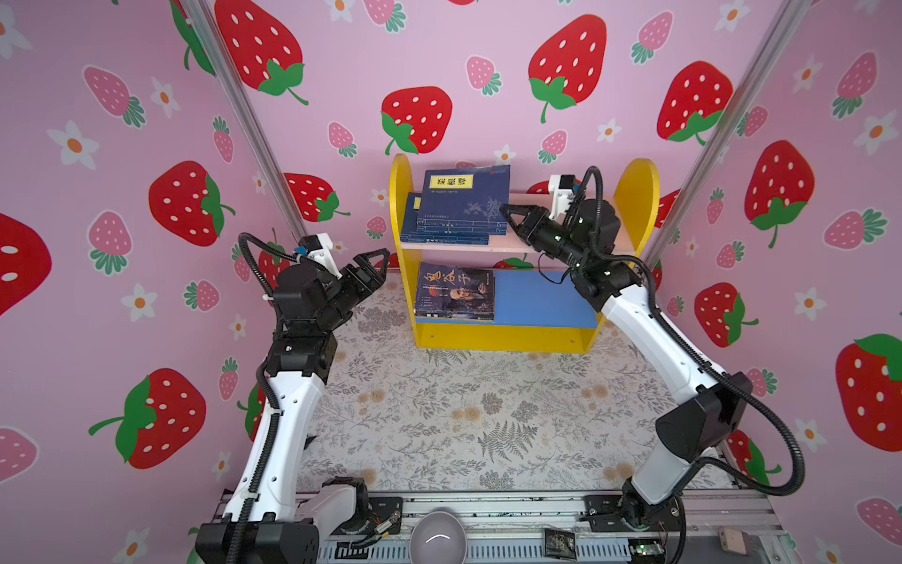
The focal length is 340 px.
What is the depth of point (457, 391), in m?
0.945
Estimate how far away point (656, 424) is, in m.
0.521
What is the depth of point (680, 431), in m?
0.481
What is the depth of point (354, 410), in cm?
91.8
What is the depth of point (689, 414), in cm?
45.4
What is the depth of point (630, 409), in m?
0.911
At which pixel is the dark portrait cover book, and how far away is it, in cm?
(444, 291), 93.3 cm
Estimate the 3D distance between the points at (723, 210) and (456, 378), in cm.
85.0
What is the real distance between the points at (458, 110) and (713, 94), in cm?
63.6
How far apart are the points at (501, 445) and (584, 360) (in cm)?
36.1
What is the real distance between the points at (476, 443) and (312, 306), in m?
0.552
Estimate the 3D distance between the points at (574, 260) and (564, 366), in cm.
48.1
